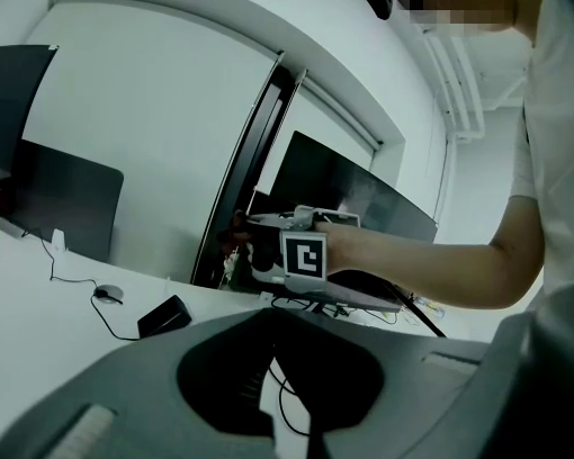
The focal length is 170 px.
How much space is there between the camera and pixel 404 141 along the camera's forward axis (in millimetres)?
915

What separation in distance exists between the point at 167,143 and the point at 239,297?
0.586 m

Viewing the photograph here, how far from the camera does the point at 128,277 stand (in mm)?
330

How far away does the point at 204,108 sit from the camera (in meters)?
0.502

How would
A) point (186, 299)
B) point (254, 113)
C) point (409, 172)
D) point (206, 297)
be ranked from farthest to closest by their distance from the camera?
point (409, 172) > point (254, 113) > point (206, 297) > point (186, 299)

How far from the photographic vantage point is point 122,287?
0.287 metres

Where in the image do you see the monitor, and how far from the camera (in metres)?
(347,185), 0.387 metres

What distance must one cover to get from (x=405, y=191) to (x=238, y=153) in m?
1.067

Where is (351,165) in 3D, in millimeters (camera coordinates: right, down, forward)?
(155, -150, 379)

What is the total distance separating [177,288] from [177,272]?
0.829ft

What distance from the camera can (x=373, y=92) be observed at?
68.5 cm

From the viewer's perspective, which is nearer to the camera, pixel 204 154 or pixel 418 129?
pixel 204 154

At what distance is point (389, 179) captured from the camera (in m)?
0.960

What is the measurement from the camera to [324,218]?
25.6 centimetres

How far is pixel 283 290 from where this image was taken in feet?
1.346

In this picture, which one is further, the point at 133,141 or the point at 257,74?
the point at 257,74

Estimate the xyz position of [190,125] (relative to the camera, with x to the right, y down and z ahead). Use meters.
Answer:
(-0.342, -0.379, 0.497)

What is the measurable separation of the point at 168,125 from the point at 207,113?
152 mm
